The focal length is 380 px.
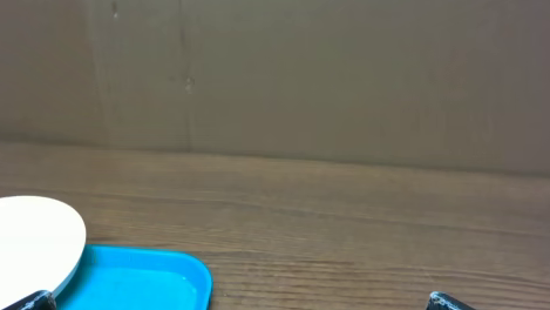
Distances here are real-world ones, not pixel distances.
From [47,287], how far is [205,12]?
0.41 m

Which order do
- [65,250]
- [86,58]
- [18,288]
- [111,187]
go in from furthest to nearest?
[86,58]
[111,187]
[65,250]
[18,288]

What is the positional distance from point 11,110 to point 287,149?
1.605ft

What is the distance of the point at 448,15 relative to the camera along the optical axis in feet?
1.72

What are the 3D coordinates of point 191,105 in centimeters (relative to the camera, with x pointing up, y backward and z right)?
(7.9, -60.2, -13.4)

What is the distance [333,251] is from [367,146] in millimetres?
245

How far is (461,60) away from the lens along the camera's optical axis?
54.8 centimetres

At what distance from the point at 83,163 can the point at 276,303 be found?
41.0 cm

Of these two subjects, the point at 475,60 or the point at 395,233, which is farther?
the point at 475,60

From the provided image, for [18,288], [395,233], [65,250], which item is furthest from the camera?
[395,233]

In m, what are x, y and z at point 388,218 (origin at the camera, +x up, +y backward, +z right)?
(-0.079, -0.477, 0.138)

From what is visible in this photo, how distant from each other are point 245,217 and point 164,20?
31.2cm

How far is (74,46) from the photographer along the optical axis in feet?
1.88

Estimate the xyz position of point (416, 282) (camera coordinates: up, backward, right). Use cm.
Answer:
(-12.3, -37.4, 13.6)

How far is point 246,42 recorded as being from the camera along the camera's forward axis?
1.828ft

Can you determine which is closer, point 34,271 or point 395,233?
point 34,271

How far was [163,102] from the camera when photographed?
60.3 centimetres

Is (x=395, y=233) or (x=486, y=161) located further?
(x=486, y=161)

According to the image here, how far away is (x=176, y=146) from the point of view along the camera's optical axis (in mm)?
634

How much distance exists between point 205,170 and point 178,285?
0.26 m

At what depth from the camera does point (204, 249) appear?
1.316 feet

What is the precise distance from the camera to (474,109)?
57.5 cm

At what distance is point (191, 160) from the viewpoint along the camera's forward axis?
1.999 ft
